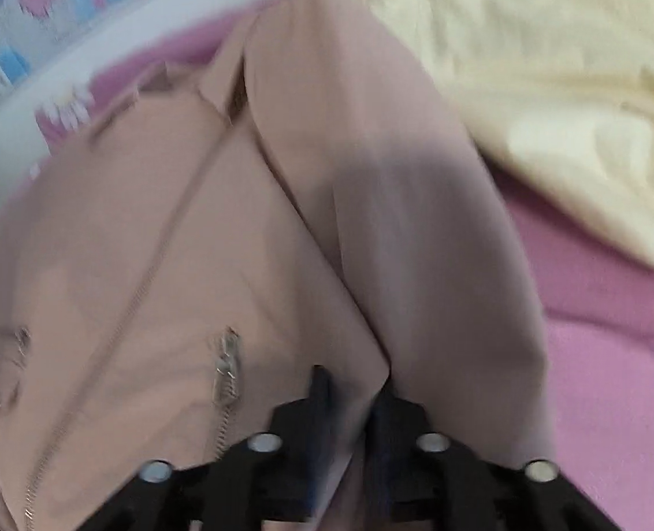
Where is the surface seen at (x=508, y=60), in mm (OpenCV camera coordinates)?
(90, -106, 141)

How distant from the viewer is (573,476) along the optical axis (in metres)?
0.095

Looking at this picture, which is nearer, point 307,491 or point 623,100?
point 307,491

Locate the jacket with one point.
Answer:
(142, 236)

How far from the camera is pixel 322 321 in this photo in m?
0.130

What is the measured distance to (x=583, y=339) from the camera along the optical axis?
120mm

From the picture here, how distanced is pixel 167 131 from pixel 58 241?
13.2 centimetres

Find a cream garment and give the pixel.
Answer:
[576,63]

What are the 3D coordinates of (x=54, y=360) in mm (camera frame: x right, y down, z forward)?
(-176, 58, 171)

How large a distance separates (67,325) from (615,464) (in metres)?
0.305

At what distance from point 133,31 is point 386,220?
0.469 m

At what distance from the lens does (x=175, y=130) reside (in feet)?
0.864

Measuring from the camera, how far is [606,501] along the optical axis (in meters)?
0.083

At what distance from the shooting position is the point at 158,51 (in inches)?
13.97

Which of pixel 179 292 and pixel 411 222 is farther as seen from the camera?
pixel 179 292

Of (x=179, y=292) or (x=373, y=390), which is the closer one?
(x=373, y=390)

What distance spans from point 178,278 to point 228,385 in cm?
6.9

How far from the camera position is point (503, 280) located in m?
0.101

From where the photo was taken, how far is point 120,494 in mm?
54
